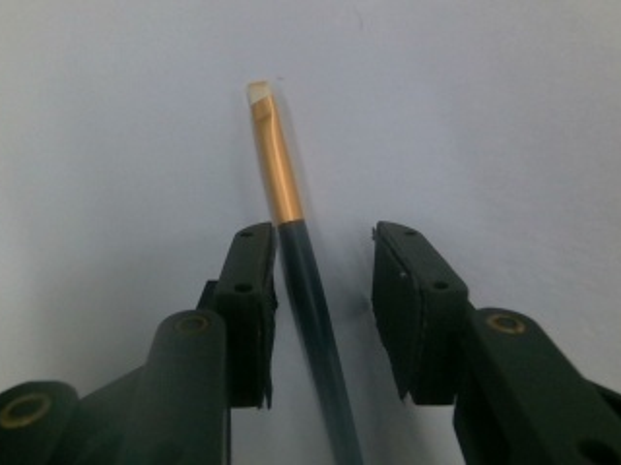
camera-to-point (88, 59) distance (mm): 123
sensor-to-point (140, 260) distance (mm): 116
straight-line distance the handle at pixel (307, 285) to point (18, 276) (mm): 82
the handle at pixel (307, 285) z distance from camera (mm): 112
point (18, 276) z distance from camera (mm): 115
